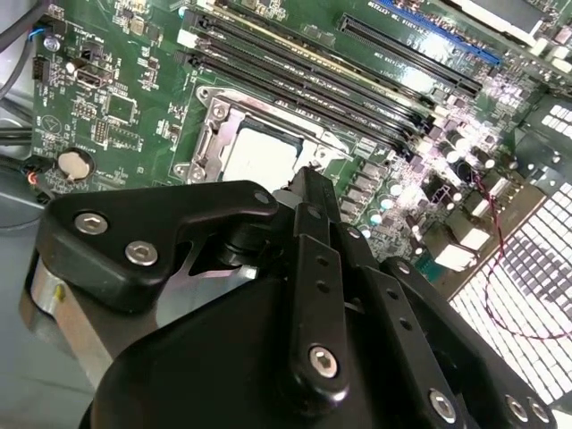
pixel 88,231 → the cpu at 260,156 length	16.4cm
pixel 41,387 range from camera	16.0cm
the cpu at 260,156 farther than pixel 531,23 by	9.7cm
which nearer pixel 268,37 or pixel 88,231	pixel 88,231
